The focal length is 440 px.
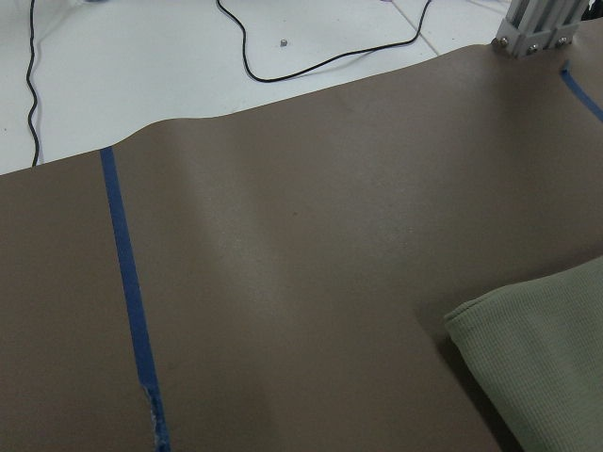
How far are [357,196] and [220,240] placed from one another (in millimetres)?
105

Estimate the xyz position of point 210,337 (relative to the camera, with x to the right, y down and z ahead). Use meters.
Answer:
(-0.056, 0.067, 0.270)

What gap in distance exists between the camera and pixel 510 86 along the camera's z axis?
0.390 m

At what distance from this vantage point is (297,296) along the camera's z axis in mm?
284

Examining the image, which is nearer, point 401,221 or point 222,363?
point 222,363

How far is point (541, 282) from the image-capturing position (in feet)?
0.937

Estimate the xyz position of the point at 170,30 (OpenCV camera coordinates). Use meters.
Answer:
(-0.187, -0.280, 0.619)

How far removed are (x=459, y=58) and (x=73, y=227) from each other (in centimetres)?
36.2

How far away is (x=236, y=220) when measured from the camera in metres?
0.316

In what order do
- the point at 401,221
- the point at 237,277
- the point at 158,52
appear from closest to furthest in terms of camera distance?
the point at 237,277
the point at 401,221
the point at 158,52

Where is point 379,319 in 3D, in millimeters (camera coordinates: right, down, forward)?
(48, 57, 274)

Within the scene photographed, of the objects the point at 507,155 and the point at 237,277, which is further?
the point at 507,155

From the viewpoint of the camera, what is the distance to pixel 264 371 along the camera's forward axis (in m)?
0.258

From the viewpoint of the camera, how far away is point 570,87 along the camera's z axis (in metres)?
0.388

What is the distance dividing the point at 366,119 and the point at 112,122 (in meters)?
0.319

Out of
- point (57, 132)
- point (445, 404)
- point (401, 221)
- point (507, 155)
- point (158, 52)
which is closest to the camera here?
point (445, 404)

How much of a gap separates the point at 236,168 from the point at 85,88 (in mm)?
335

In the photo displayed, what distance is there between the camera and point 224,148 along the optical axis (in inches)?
13.95

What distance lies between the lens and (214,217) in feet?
1.044

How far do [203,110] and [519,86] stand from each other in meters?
0.344

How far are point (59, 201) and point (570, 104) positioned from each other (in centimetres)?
42.5

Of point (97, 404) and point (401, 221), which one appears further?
point (401, 221)

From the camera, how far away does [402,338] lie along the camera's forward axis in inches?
10.54
